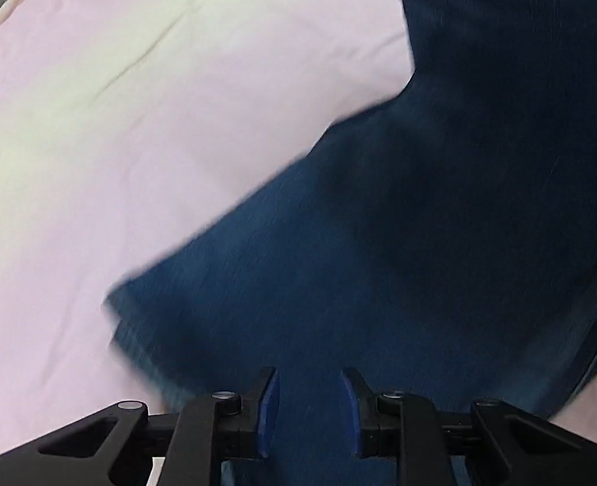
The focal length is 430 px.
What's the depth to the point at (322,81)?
362 mm from the camera.
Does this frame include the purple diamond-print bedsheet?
No.
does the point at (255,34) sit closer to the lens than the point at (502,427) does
No.
